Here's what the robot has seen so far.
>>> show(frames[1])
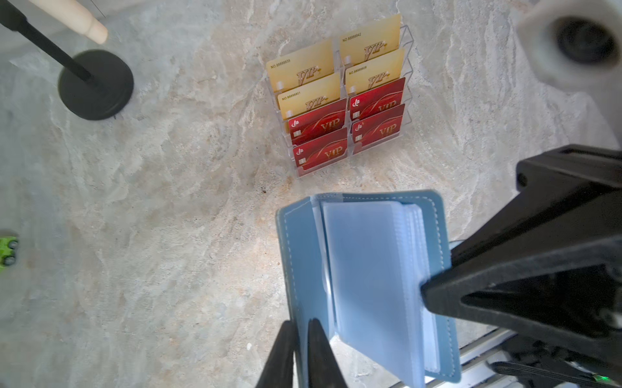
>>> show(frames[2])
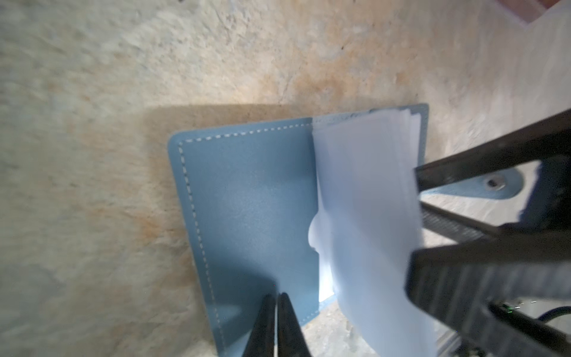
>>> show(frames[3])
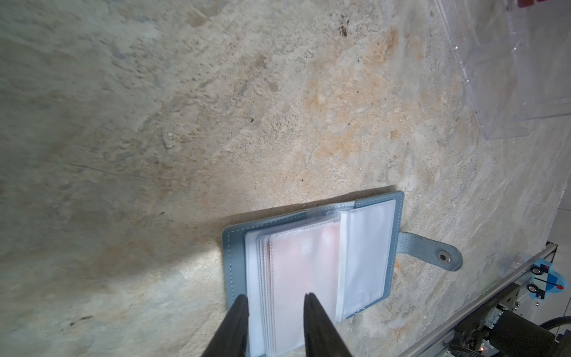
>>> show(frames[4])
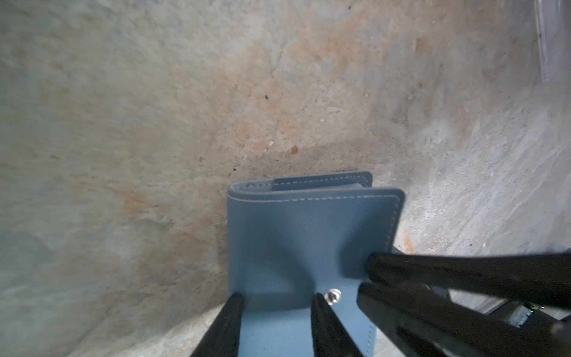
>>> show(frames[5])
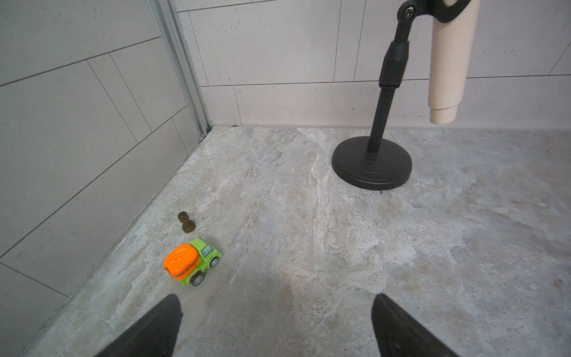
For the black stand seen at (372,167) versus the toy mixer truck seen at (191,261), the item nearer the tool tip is the toy mixer truck.
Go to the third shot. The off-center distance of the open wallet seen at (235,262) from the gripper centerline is 23 mm left.
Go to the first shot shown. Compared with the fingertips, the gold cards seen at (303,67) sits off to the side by 8 mm right.
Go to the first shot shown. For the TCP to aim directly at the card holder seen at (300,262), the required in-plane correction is 1 mm right and 15 mm up.
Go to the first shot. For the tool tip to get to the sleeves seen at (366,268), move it 38 mm right, 7 mm up and 29 mm forward.
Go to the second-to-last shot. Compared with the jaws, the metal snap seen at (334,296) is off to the right.
